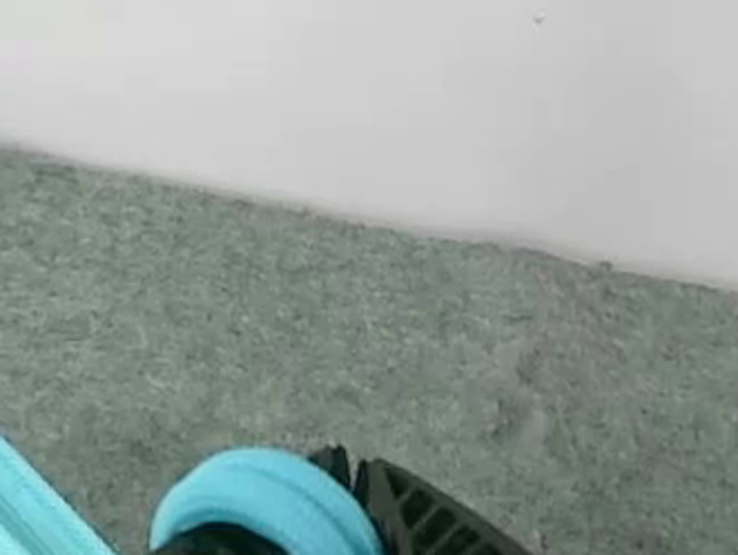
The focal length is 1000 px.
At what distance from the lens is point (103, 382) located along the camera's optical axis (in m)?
0.42

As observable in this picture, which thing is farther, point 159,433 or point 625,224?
point 625,224

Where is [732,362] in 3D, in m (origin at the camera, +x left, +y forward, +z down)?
(-0.171, 0.464, 0.040)

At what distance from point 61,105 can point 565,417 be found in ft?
0.85

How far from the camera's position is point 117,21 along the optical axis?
0.41 meters

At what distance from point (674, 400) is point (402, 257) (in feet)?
0.47

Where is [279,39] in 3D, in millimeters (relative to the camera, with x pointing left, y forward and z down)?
(35, 408, -95)

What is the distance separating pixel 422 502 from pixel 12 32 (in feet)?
1.17

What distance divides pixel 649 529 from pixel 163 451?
0.20 metres

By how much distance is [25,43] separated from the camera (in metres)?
0.42

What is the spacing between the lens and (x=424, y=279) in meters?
0.47

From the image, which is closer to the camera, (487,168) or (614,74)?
(614,74)

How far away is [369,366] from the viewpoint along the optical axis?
43.9 cm

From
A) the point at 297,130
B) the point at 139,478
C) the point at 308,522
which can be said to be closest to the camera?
the point at 308,522

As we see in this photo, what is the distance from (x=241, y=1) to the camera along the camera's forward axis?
39.6 cm

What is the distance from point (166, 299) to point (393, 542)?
0.34 metres

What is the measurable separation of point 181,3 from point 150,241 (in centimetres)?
11.4

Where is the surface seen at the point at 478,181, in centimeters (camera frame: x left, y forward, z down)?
(-5.0, 45.9, -4.4)

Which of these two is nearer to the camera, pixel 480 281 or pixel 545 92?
pixel 545 92

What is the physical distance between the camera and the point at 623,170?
0.44 meters

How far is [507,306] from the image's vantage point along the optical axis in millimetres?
467

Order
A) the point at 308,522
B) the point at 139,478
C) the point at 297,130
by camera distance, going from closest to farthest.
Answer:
the point at 308,522, the point at 139,478, the point at 297,130

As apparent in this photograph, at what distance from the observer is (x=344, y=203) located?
0.48 m
